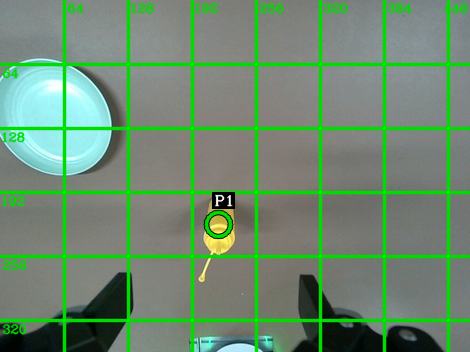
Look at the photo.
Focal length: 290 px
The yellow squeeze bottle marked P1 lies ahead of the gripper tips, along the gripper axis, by 26.4 cm.
